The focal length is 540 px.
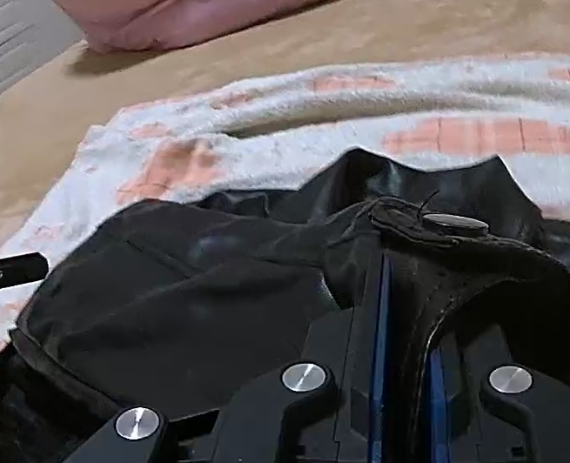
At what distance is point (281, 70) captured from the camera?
743 millimetres

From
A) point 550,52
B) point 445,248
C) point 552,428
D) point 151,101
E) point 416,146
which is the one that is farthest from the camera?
point 151,101

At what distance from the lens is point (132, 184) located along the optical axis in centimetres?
56.8

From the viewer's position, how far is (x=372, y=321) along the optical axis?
0.334 ft

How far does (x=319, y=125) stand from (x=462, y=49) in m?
0.228

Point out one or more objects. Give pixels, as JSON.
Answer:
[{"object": "snap button", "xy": [452, 221]}]

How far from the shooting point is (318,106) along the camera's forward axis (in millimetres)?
549

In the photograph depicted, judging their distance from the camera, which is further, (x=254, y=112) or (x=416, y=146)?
(x=254, y=112)

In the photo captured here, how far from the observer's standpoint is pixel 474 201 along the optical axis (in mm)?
329

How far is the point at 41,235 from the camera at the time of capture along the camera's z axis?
55.5 cm

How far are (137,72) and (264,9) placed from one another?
0.282m

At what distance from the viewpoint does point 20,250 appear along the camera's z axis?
1.782 feet

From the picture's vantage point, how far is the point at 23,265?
32.7 cm

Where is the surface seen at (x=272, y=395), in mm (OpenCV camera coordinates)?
(-3, 26, 84)

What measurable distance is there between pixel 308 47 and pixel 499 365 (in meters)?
0.771

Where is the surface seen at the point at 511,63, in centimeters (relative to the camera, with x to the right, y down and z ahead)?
(24.2, -17.9, 51.7)

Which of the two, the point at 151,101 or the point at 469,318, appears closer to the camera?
the point at 469,318

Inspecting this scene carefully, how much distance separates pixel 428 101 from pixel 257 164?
182 mm
